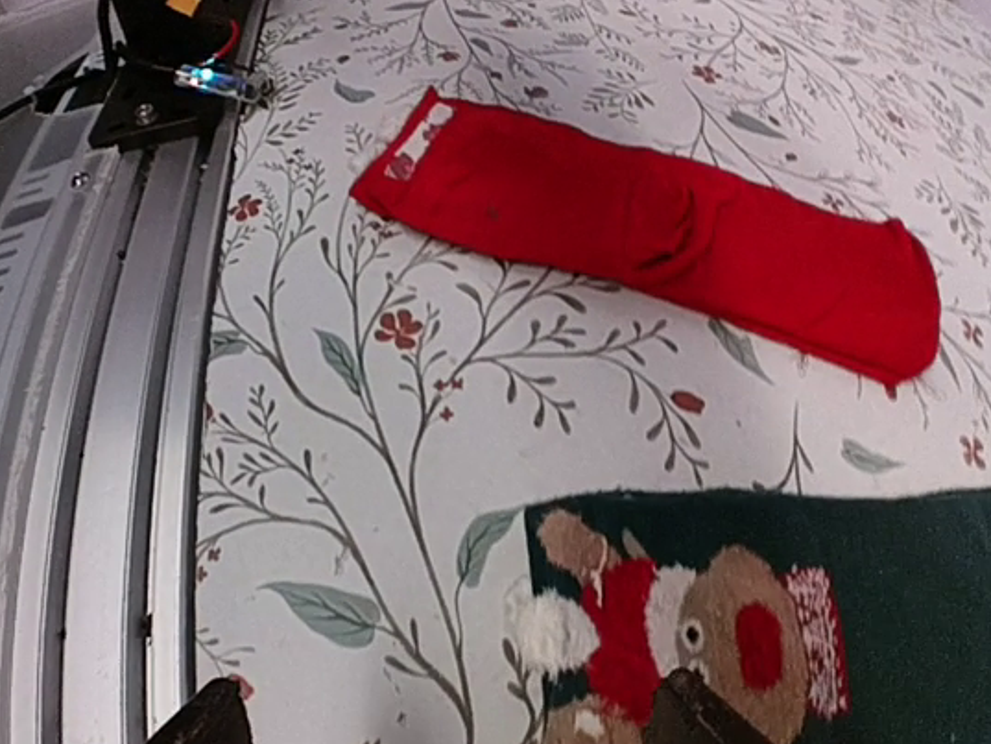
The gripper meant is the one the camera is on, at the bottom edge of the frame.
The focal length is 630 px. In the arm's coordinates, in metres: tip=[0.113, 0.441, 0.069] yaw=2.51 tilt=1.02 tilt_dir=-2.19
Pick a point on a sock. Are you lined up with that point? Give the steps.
Sock: at (502, 183)
Where the gripper would land if lowered straight down: (457, 725)
Error right in the image: about 0.022 m
Error up in the image: about 0.178 m
Image right, in the arm's axes = (cos(yaw), sin(yaw)) = (cos(2.51), sin(2.51)) = (-0.807, 0.590)
Image up, in the arm's axes = (-sin(yaw), cos(yaw)) = (-0.590, -0.807)
Move = error right * image right + error up * image up = 0.022 * (-0.807, 0.590) + 0.178 * (-0.590, -0.807) = (-0.123, -0.131) m
New position = tip + move = (0.113, 0.441) + (-0.123, -0.131) = (-0.010, 0.310) m
Length of the move = sqrt((-0.123)^2 + (-0.131)^2) = 0.180 m
Lined up (within 0.02 m)? 0.180 >= 0.02, so no
